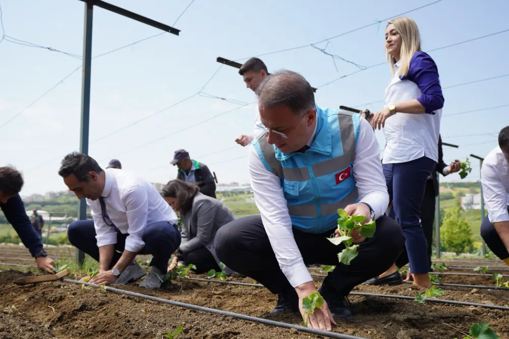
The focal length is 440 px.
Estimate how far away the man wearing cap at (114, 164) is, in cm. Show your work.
Edges: (106, 167), (121, 168)
Real size ≈ 22.3 cm
Apparent size = sqrt((121 - 106)^2 + (168 - 167)^2) = 15 px
Depth = focal length * real size / apparent size = 440 * 22.3 / 15 = 654.1 cm
